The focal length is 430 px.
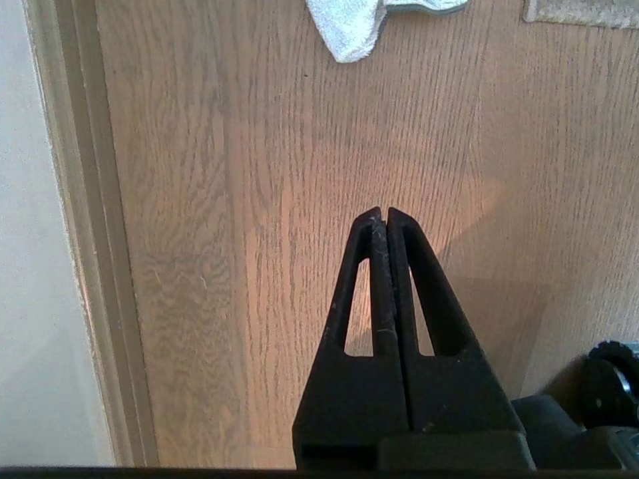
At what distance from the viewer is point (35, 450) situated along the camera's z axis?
16.56 inches

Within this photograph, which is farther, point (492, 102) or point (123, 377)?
point (123, 377)

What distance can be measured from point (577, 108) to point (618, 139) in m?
0.058

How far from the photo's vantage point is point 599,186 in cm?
45.1

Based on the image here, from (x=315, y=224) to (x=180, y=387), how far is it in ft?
0.988

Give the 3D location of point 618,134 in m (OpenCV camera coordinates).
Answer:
(0.308, -0.109, 0.429)

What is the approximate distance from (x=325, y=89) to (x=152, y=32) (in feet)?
0.567

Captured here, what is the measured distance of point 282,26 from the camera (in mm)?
415

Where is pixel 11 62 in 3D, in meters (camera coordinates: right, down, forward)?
(-0.236, -0.136, 0.350)

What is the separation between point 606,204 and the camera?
45.8cm

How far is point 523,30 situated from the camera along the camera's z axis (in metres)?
0.399

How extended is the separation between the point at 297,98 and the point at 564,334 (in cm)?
42.7

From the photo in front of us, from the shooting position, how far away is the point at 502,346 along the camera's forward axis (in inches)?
21.10

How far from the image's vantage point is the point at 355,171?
1.525ft

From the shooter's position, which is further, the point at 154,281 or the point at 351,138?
the point at 154,281

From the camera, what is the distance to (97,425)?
1.711ft

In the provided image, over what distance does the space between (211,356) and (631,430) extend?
46.4cm

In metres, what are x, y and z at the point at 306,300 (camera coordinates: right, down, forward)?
(-0.016, 0.074, 0.530)

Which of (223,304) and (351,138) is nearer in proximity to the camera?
(351,138)

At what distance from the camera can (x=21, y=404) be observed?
397 millimetres

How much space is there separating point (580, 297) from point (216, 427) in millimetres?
511
